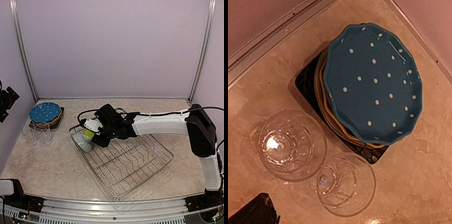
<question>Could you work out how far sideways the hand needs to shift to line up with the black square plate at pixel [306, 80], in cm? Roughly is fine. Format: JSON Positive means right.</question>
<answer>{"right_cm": -10}</answer>
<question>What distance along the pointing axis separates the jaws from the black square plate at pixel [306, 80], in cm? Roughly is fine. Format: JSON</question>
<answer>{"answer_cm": 26}</answer>
